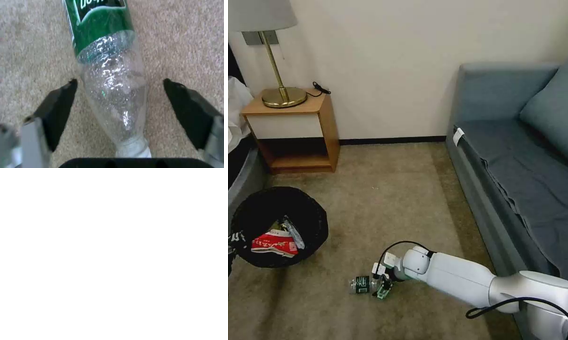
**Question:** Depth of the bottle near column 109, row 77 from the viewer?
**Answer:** 9.7cm

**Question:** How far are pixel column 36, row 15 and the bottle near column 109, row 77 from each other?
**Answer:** 11.6cm

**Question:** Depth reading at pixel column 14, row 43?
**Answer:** 13.6cm

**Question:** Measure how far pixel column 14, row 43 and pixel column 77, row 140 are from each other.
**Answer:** 11.4cm

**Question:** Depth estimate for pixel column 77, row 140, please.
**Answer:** 12.8cm

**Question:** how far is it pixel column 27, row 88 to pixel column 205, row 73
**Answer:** 20.8cm

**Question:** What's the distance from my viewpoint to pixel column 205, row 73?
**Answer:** 13.3cm

